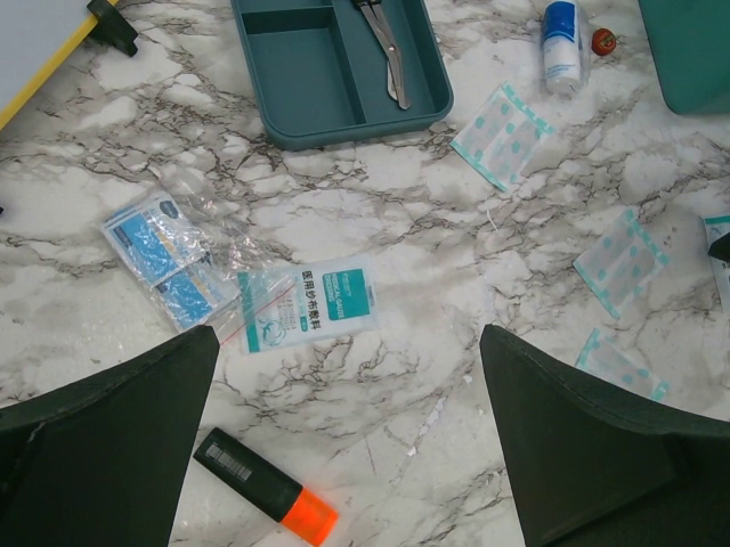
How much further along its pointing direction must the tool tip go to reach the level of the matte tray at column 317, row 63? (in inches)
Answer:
11.5
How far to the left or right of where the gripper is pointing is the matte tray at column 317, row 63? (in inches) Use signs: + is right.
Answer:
-1.4
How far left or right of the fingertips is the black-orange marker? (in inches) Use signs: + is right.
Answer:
-2.4
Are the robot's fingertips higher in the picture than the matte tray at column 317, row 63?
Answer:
no
